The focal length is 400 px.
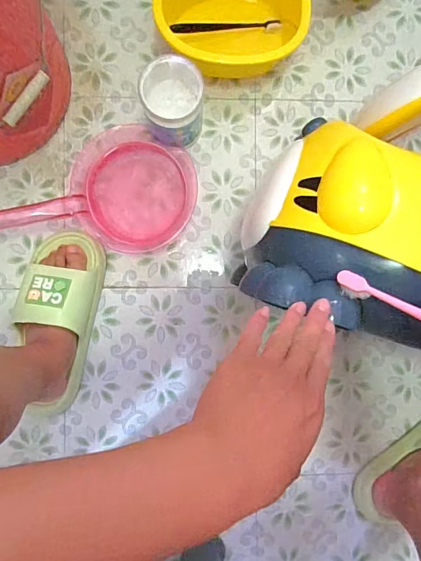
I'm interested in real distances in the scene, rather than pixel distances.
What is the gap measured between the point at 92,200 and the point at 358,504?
63.2cm

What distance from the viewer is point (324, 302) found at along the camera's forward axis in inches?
12.88

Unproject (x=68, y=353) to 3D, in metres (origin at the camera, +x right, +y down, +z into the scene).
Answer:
(-0.198, 0.103, 0.562)

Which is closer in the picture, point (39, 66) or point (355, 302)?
point (355, 302)

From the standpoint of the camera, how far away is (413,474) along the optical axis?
1.889 ft

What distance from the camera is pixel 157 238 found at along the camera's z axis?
2.011 ft

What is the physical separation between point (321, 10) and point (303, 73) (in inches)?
4.12

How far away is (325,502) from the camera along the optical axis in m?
0.648

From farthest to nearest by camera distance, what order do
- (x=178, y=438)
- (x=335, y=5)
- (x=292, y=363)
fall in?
(x=335, y=5) > (x=292, y=363) > (x=178, y=438)

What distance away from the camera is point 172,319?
62.9cm

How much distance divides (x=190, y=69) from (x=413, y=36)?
1.368 ft

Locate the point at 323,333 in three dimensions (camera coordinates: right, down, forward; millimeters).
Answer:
(87, 41, 311)

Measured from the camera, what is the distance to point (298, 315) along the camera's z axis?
319 mm

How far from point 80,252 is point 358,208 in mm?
408

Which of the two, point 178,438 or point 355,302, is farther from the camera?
point 355,302

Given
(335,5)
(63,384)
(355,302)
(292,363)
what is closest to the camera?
(292,363)

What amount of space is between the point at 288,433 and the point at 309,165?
0.845ft

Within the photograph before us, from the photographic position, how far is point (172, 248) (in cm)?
63.2

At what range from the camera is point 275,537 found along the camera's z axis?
644 mm

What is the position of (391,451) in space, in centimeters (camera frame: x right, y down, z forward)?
(29.1, 27.5, 64.7)

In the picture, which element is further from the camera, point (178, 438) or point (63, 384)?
point (63, 384)

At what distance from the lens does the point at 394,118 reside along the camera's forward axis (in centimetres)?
39.5

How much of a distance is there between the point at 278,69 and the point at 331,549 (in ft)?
2.552
